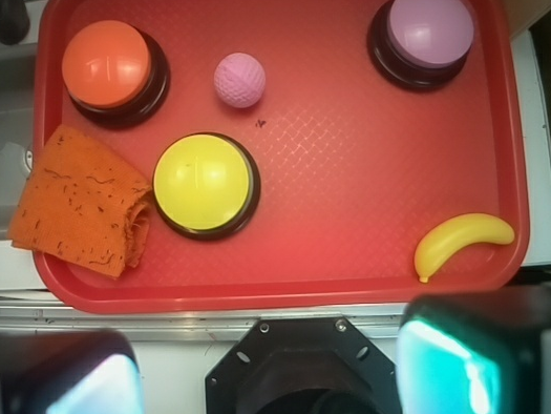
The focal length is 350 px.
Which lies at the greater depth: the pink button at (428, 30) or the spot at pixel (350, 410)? The pink button at (428, 30)
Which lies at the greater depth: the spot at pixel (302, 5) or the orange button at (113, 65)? The spot at pixel (302, 5)
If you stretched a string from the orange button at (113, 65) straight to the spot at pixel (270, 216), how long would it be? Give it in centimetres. Approx. 16.7 centimetres
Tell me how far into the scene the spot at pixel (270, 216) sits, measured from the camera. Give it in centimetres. Approx. 28.3 centimetres
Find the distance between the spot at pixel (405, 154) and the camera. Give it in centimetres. Approx. 29.1 centimetres
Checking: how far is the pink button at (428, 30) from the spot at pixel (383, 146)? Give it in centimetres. Approx. 9.5 centimetres
